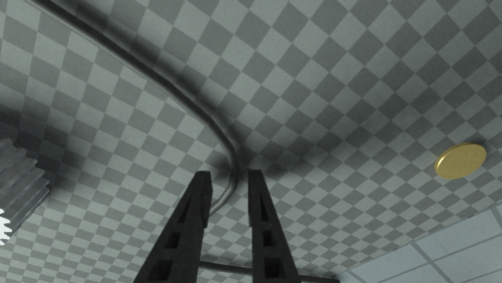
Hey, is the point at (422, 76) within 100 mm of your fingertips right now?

yes

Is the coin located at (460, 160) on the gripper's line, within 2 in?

no

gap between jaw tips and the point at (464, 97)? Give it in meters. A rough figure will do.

0.10 m

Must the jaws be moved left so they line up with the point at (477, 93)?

no

